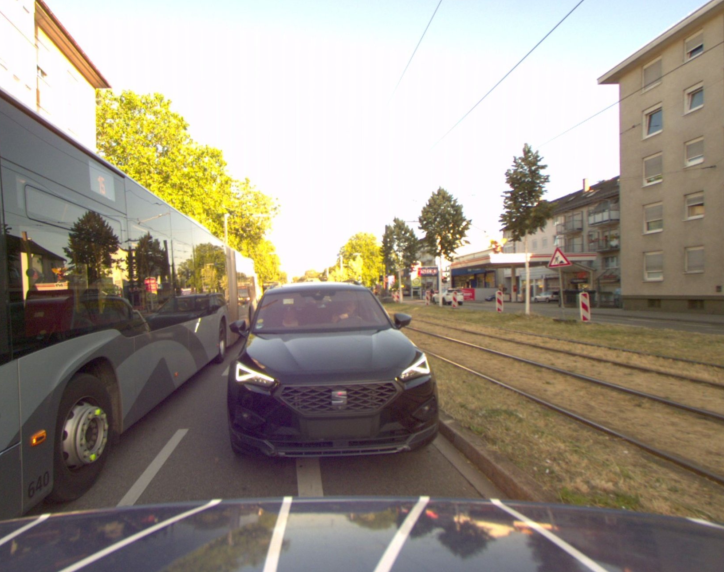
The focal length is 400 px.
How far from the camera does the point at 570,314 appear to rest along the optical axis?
2648cm

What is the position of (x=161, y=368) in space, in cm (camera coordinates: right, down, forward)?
(-247, 100, 451)

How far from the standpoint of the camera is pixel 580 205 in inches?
2157

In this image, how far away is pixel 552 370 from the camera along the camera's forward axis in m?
8.50

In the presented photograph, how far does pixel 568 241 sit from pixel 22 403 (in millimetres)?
62621

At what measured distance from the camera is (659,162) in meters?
26.0

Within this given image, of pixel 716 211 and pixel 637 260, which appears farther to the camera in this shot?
pixel 637 260

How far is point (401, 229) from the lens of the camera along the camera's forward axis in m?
38.5

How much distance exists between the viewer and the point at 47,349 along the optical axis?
2.59 meters

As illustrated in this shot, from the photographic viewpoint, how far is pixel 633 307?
27.6 meters

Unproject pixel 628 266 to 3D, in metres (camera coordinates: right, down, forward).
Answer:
(15.38, -1.12, 27.81)

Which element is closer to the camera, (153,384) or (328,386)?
(328,386)

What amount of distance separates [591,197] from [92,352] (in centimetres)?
6067

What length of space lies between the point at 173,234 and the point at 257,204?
4402cm

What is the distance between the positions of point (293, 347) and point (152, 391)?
1.75 meters

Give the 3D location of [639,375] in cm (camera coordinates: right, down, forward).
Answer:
(485, 164, 839)

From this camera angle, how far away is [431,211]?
2902 centimetres

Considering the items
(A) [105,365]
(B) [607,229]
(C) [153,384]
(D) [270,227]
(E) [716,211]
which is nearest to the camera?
(A) [105,365]

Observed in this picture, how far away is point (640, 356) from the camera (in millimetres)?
10566

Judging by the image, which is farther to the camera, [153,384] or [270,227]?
[270,227]

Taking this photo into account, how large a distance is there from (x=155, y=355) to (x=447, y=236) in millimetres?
24509

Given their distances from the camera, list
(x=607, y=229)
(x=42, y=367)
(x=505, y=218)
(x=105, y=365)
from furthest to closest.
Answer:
(x=607, y=229) → (x=505, y=218) → (x=105, y=365) → (x=42, y=367)

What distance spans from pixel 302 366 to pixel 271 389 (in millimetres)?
388
